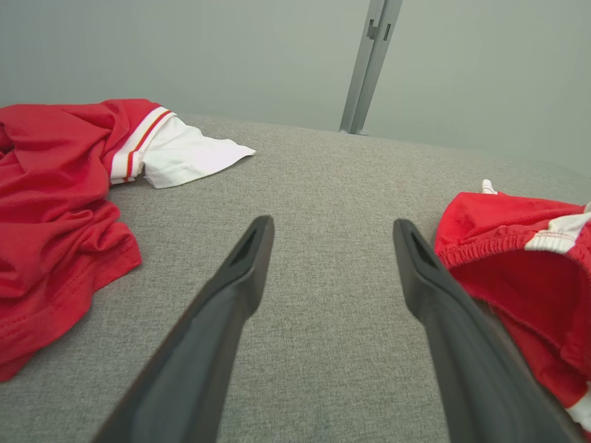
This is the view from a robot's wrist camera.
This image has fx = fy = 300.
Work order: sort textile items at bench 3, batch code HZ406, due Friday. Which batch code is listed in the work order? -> The batch code is HZ406.
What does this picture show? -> Two dark gripper fingers reach over a grey textured surface, with crumpled red and white fabric items lying on the left and right.
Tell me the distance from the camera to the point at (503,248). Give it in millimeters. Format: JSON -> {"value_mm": 183}
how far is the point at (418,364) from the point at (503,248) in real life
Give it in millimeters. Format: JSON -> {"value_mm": 93}
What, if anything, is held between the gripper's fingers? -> Nothing is held; the space between the fingers is empty.
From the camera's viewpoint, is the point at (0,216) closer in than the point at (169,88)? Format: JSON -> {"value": true}
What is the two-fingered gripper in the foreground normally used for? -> It is normally used for grasping and picking up objects.
